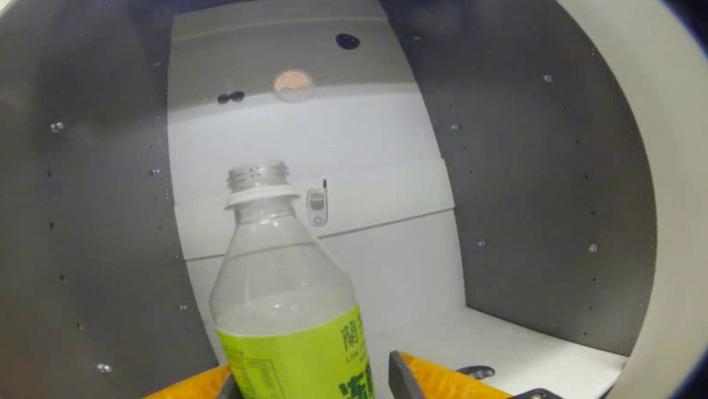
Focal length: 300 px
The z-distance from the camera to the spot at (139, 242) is 0.198 m.
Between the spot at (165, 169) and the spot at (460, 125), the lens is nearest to the spot at (165, 169).
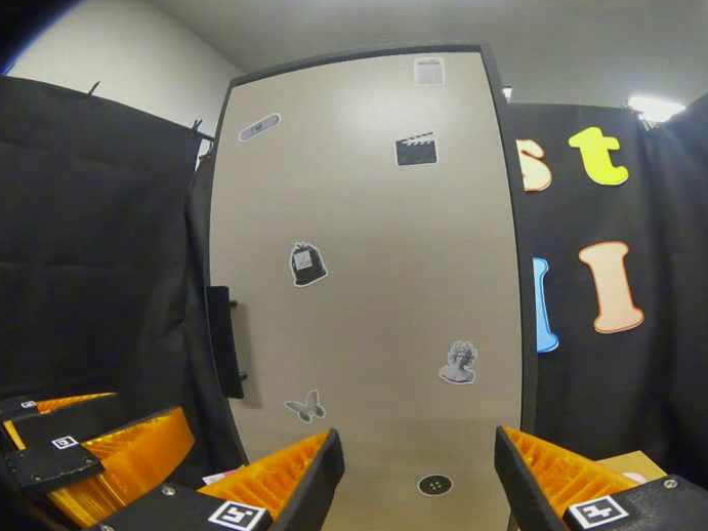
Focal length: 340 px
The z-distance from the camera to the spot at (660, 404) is 0.558 m.
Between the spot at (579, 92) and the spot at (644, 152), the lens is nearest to the spot at (644, 152).
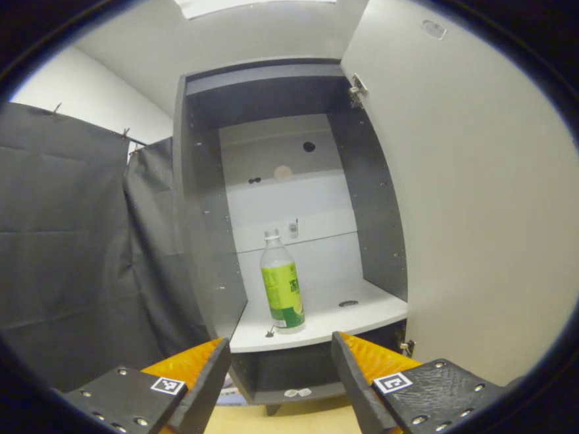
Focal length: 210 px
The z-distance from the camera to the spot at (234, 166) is 0.636 m.
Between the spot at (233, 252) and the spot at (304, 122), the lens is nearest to the spot at (233, 252).
